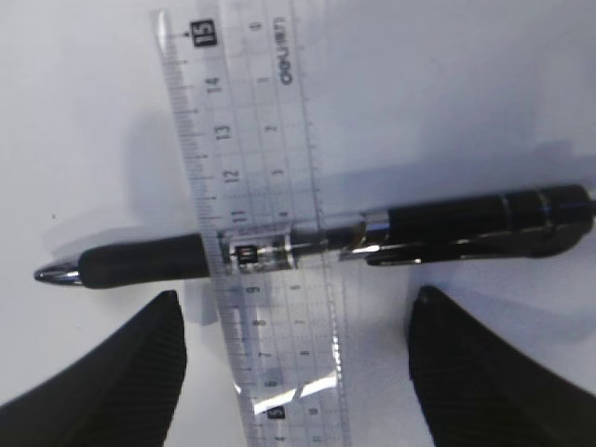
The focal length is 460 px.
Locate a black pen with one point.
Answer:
(391,234)

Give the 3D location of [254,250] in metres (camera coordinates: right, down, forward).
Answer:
(-0.011, 0.011, 0.110)

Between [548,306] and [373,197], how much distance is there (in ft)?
0.169

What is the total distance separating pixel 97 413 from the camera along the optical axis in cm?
7.0

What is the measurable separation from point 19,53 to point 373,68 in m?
0.089

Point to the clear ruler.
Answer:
(256,196)

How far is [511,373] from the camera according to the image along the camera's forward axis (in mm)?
78

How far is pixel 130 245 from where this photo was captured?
121 millimetres

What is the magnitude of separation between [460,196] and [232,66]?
6.0cm

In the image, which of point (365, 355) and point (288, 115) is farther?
point (365, 355)

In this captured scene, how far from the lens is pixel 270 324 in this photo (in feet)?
0.390

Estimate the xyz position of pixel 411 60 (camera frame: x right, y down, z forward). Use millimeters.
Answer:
(25, -32, 103)

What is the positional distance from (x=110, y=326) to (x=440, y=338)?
9.4 centimetres

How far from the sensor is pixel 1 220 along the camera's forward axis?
132 millimetres

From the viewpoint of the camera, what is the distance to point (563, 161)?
0.341ft

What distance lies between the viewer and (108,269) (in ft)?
0.390

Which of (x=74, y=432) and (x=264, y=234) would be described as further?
(x=264, y=234)

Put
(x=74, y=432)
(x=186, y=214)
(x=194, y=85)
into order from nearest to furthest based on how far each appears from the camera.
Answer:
(x=74, y=432), (x=194, y=85), (x=186, y=214)

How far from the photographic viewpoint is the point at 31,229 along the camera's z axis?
131 mm
